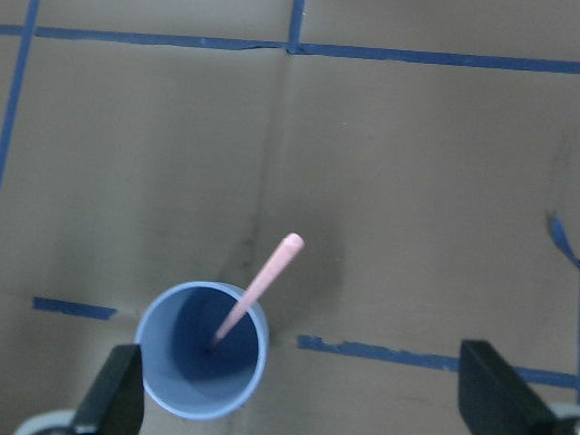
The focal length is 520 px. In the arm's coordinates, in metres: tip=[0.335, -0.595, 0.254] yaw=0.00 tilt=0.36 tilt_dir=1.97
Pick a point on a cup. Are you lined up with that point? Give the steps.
Cup: at (201, 384)
Where the gripper would land: (324, 317)
Error right in the image ≈ -0.083 m
Error up in the image ≈ -0.040 m
Image right, in the arm's axes = (cos(yaw), sin(yaw)) = (cos(0.00), sin(0.00)) = (1.000, 0.000)
Image up, in the arm's axes = (-sin(yaw), cos(yaw)) = (0.000, 1.000)
Move = error right · image right + error up · image up = -0.083 · (1.000, 0.000) + (-0.040) · (0.000, 1.000) = (-0.083, -0.040) m
Goal = tip + move = (0.335, -0.595) + (-0.083, -0.040) = (0.252, -0.635) m
Length of the move = √((-0.083)² + (-0.040)²) = 0.092 m
Lined up (within 0.02 m)? 0.092 ≥ 0.02, so no
